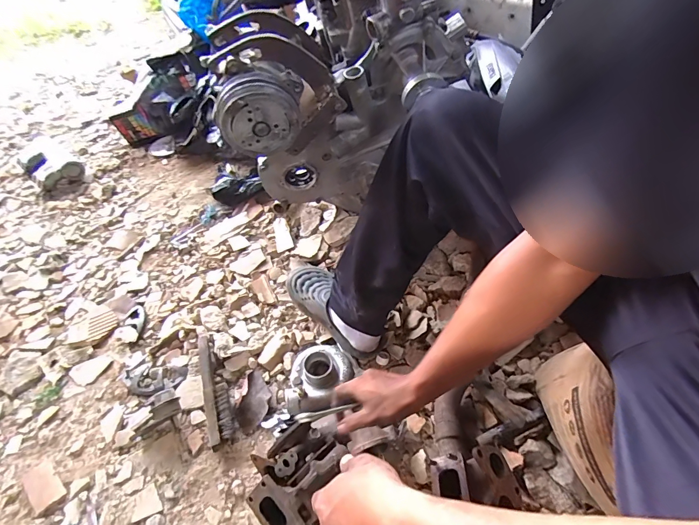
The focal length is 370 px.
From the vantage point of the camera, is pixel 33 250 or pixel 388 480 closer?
pixel 388 480

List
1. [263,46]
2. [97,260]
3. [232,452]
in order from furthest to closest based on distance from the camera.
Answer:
[97,260] → [232,452] → [263,46]

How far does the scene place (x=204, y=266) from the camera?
102.7cm

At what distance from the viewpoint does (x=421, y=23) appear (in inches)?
23.02

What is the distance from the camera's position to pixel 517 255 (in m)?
0.411

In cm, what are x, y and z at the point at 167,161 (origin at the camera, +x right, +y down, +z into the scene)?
(-66.3, -36.6, 135.7)

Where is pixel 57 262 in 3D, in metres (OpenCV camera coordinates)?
(-0.818, -0.001, 1.044)

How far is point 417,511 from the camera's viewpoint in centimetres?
25.1

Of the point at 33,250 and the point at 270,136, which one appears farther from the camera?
the point at 33,250

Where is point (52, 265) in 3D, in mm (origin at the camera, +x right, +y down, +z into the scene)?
(-827, 8, 1035)

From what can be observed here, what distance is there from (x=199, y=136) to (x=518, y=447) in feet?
4.330

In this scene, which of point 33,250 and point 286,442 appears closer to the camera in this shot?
point 286,442

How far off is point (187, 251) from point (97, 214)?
0.382m

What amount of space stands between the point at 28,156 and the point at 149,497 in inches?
52.65

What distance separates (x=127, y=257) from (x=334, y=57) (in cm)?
79.5

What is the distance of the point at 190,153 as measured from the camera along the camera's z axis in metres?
1.339

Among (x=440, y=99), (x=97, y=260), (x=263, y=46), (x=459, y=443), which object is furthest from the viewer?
(x=97, y=260)

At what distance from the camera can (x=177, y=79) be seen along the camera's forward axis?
1.361 m

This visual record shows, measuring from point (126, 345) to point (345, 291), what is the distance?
53.7cm

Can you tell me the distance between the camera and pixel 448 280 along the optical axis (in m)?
0.889

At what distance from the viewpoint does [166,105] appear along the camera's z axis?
1.419 meters

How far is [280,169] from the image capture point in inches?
30.44

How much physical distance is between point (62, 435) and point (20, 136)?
4.760 ft
